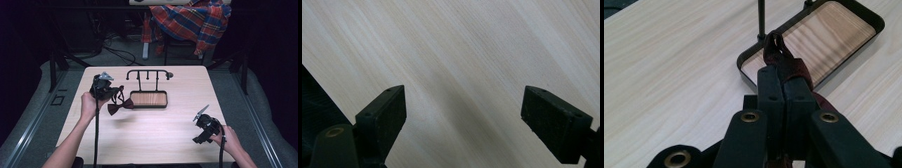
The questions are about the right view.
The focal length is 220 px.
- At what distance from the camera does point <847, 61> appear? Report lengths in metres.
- about 0.282 metres
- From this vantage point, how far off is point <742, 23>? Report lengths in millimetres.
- about 350 millimetres
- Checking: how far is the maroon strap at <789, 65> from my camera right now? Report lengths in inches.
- about 4.8 inches
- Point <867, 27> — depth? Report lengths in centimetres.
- about 31.5 centimetres
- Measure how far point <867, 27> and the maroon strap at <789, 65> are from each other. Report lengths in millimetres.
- about 254 millimetres
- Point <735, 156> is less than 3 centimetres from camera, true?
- no
